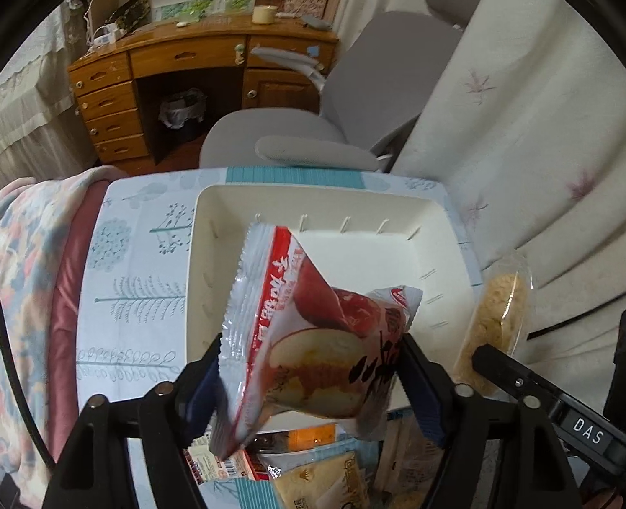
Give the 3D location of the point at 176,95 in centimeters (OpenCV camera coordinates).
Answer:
(-75.3, -90.4, 109.7)

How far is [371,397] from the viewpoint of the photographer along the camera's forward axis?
94mm

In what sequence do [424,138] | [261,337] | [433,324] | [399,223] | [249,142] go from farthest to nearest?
[249,142], [424,138], [399,223], [433,324], [261,337]

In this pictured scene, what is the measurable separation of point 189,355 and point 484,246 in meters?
0.476

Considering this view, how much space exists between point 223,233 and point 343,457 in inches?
11.96

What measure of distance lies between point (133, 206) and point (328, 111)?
0.701 metres

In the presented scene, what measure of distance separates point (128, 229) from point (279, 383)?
350 millimetres

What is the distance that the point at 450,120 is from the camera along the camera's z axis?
14.40 inches

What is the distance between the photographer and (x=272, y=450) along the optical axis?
0.207m

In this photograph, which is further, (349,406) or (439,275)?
(439,275)

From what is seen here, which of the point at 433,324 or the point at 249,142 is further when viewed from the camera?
the point at 249,142

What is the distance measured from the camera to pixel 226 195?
273 millimetres

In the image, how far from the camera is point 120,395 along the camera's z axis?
0.205 metres

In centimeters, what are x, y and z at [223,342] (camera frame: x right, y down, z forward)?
(-3.1, 3.0, 8.2)

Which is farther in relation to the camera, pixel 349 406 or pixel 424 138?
pixel 424 138

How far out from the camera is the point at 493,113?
306 millimetres

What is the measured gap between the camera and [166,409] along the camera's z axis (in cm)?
5.9

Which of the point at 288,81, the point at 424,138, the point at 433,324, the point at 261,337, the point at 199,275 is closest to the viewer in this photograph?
the point at 261,337

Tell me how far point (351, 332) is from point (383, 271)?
0.282 m

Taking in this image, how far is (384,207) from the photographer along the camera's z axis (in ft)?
1.080

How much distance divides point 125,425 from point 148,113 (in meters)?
1.371

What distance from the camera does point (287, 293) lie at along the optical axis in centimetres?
8.2

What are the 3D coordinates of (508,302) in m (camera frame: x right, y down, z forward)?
(0.133, 0.030, 0.137)
